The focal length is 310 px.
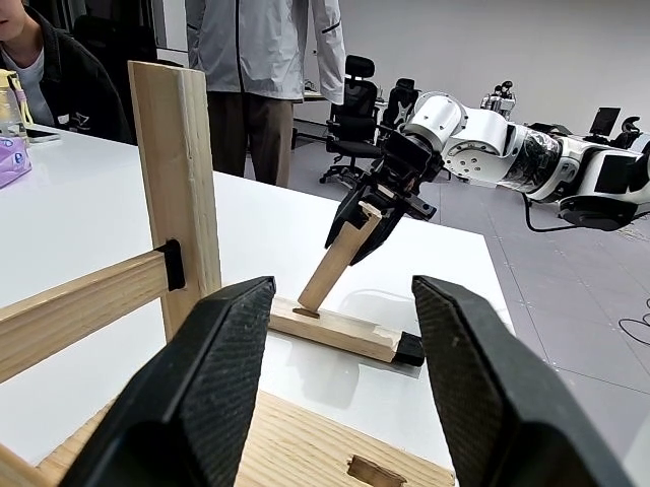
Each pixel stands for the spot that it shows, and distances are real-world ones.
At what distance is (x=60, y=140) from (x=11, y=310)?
94.9 centimetres

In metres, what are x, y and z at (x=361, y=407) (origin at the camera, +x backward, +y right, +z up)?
(-0.273, 0.023, -0.128)

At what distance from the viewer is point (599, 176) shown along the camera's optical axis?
30.1cm

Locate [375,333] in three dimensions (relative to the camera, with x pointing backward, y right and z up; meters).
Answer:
(-0.320, 0.042, -0.073)

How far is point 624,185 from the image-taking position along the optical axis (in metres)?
0.291

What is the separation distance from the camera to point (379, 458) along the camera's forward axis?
21.6 cm

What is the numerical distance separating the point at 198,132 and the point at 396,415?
0.263m

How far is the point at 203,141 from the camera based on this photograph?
174 mm

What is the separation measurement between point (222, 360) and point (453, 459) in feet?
0.188

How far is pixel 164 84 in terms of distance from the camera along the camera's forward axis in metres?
0.154

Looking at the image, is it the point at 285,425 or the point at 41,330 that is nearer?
the point at 41,330

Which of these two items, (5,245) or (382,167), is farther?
(5,245)

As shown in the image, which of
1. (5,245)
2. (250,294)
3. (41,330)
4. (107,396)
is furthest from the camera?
(5,245)

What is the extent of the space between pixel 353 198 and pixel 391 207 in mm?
39

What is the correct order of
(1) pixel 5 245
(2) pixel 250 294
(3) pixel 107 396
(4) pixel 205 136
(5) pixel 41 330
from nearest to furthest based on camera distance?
(2) pixel 250 294 → (5) pixel 41 330 → (4) pixel 205 136 → (3) pixel 107 396 → (1) pixel 5 245

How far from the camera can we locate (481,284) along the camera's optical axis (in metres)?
0.479

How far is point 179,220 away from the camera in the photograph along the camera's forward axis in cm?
18.0

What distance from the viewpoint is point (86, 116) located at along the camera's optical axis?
99.1cm

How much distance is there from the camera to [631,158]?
289 mm

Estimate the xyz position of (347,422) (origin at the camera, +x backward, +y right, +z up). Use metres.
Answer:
(-0.258, 0.011, -0.134)

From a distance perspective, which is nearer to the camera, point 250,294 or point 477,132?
point 250,294

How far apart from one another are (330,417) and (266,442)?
0.212ft

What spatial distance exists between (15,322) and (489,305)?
16.6cm
